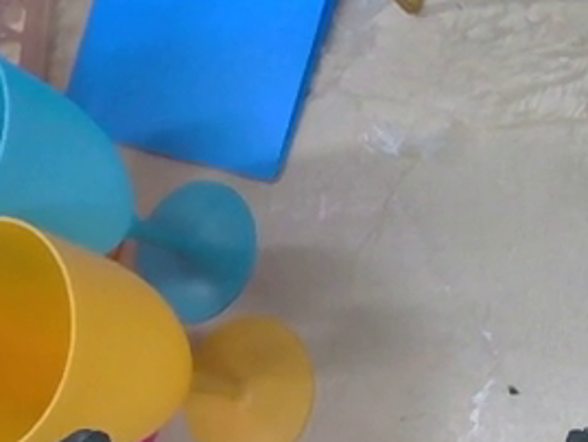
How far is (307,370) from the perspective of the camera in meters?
0.444

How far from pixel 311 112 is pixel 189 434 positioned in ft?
0.561

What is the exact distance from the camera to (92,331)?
0.309 m

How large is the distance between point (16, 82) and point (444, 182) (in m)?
0.189

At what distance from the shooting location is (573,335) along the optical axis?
0.386m

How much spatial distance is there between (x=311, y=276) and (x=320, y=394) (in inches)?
2.26

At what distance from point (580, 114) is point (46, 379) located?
0.813 feet

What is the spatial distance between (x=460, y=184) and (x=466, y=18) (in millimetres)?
80

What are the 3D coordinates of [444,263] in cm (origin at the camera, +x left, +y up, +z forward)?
(-6.8, -1.9, 42.4)

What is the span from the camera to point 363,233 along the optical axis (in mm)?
450

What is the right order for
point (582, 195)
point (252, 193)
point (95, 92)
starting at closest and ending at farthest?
point (582, 195)
point (252, 193)
point (95, 92)

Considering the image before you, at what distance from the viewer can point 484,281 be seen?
41.3 cm

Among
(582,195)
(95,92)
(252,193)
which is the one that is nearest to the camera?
(582,195)

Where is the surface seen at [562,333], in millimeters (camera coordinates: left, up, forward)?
(-112, -47, 389)

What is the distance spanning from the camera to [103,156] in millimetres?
391

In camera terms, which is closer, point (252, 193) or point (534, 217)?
point (534, 217)

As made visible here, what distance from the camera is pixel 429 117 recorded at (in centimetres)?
44.8

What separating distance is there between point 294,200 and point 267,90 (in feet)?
0.194

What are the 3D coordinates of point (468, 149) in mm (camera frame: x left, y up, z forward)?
(-79, 31, 433)

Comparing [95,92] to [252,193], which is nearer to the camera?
[252,193]

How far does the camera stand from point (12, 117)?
34.3 cm

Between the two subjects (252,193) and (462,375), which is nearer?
(462,375)

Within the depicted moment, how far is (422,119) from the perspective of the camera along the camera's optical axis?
17.71 inches
